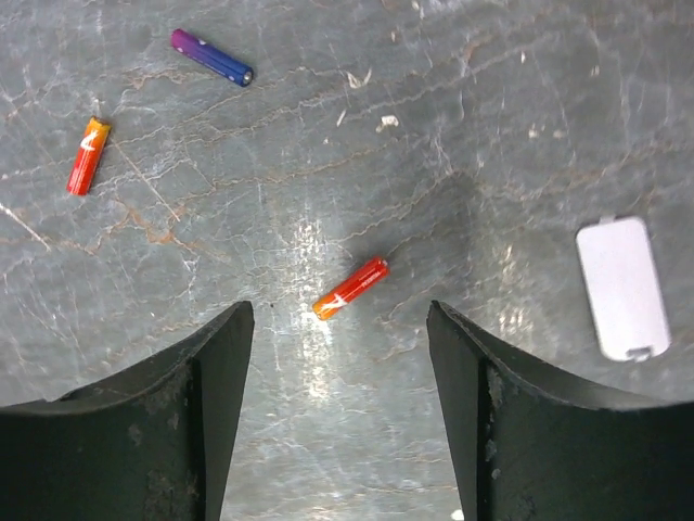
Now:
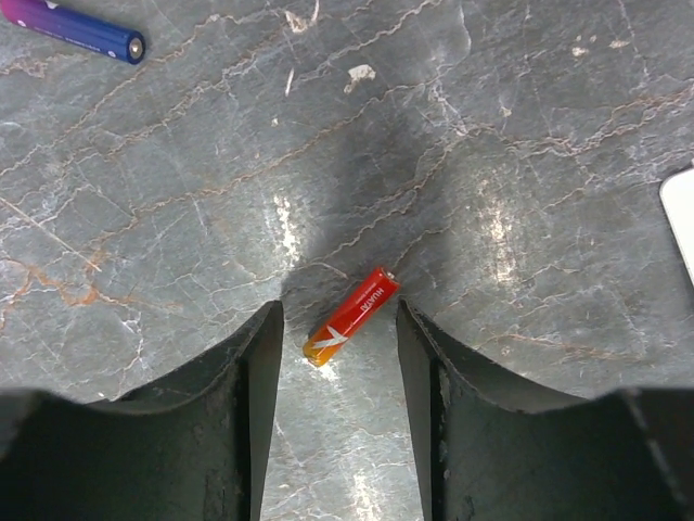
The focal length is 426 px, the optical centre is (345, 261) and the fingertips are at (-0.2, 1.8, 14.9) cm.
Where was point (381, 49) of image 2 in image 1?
[405, 108]
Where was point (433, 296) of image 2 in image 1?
[410, 283]
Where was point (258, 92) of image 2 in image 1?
[319, 120]
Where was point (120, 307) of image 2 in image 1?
[186, 250]
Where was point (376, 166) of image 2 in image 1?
[387, 184]
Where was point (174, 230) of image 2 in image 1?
[239, 201]
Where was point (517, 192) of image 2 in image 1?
[480, 219]
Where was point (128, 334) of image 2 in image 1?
[185, 271]
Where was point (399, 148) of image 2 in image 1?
[405, 174]
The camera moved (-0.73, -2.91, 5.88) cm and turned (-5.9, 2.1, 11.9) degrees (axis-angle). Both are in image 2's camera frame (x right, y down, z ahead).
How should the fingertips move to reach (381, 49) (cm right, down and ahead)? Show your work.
In image 1: (405, 108)
Lens distortion: small
With the camera's turn undone = (405, 108) rotated by (5.9, -2.1, -11.9) degrees = (353, 49)
Shift in x = 353 − 381 = -28 px
Pixels from centre = 353 − 345 = 8 px
Depth = (focal length × move right − pixels from centre × move ahead) ÷ shift = (426 × (-0.73) − 8 × 5.88) ÷ (-28) = (-310.98 − 47.04) ÷ (-28) = -358.02 ÷ (-28) = 12.8 cm
Right of the camera = (x − centre x) × depth ÷ focal length = (381 − 345) × 12.8 ÷ 426 = 1.1 cm
Down from the camera = (y − centre y) × depth ÷ focal length = (49 − 261) × 12.8 ÷ 426 = -6.4 cm
Offset = (right, down, depth) − fingertips = (1.1, -6.4, 12.8) − (-0.2, 1.8, 14.9) = (1.3, -8.2, -2.1) cm
If I closed now, would that point be between the fingertips? no
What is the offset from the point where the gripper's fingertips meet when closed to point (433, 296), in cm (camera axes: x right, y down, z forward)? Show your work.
In image 1: (410, 283)
Lens distortion: small
With the camera's turn undone = (410, 283) rotated by (5.9, -2.1, -11.9) degrees = (393, 227)
Shift in y = 227 − 296 = -69 px
Pixels from centre = 227 − 261 = -34 px
Depth = (focal length × move down − pixels from centre × move ahead) ÷ shift = (426 × (-2.91) − (-34) × 5.88) ÷ (-69) = (-1239.66 − (-199.92)) ÷ (-69) = -1039.74 ÷ (-69) = 15.1 cm
Right of the camera = (x − centre x) × depth ÷ focal length = (433 − 345) × 15.1 ÷ 426 = 3.1 cm
Down from the camera = (y − centre y) × depth ÷ focal length = (296 − 261) × 15.1 ÷ 426 = 1.2 cm
Offset = (right, down, depth) − fingertips = (3.1, 1.2, 15.1) − (-0.2, 1.8, 14.9) = (3.3, -0.6, 0.2) cm
If I closed now, would that point be between the fingertips? maybe
